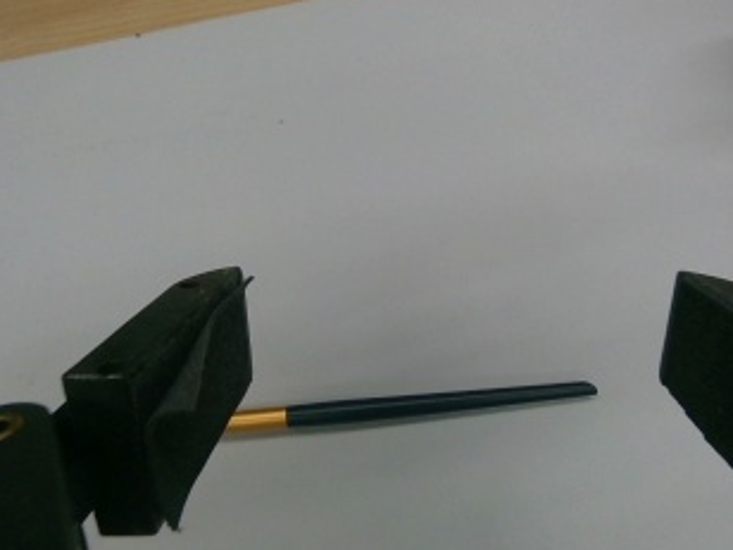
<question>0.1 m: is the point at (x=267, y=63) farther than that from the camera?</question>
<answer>Yes</answer>
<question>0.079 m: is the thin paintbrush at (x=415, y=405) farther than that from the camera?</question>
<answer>Yes</answer>
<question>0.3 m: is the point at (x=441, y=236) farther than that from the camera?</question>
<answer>No</answer>
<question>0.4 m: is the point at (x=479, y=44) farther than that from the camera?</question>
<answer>No</answer>
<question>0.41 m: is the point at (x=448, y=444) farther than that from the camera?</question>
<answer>No</answer>
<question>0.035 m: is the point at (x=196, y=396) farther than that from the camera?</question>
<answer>Yes</answer>
